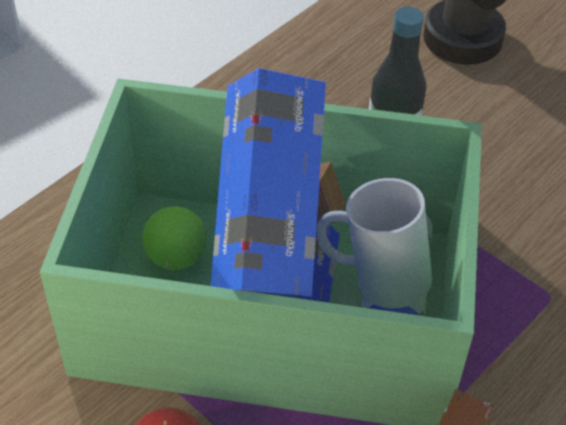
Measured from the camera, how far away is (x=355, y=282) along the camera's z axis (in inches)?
43.22

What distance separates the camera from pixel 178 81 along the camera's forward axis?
2394 mm

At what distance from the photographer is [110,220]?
106.5 cm

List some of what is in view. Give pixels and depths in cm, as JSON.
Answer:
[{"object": "box", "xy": [269, 184], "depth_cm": 88.4}]

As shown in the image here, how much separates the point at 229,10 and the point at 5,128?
660mm

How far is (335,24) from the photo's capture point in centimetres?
140.0

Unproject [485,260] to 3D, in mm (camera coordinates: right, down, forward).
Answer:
(225, 54, 1126)

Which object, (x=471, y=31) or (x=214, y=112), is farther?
(x=471, y=31)

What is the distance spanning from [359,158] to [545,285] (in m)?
0.250

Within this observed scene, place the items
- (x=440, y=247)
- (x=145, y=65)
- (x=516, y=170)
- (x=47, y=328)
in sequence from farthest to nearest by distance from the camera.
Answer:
(x=145, y=65)
(x=516, y=170)
(x=440, y=247)
(x=47, y=328)

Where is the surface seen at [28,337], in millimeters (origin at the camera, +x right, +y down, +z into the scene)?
(-264, 130, 1049)

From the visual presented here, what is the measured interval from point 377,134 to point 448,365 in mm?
267

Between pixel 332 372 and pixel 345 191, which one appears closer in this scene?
pixel 332 372

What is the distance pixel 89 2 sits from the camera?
258.7 centimetres

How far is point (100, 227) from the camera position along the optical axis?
1030 mm

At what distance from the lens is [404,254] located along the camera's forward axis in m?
0.941

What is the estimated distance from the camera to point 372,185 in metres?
0.969

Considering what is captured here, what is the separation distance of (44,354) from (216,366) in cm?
19.7
